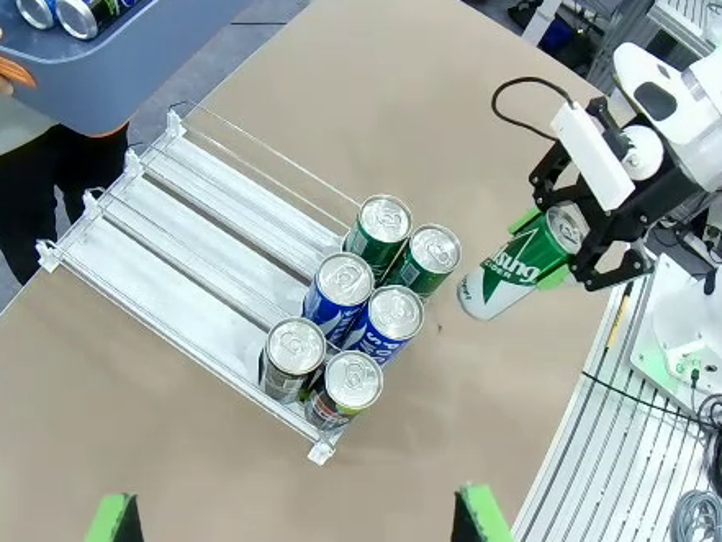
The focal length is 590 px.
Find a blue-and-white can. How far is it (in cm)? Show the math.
Pixel: (341, 287)
Edge pixels: (313, 281), (361, 309)
Size in pixels = √((361 - 313)² + (309 - 281)²) = 56 px
Physical size ≈ 4.8 cm
Distance from the camera = focal length × physical size / size in pixels = 590 × 4.8 / 56 = 50.6 cm
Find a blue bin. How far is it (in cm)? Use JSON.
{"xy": [90, 84], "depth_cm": 40.3}
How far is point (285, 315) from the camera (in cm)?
63.6
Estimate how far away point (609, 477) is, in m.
0.775
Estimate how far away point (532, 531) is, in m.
0.728
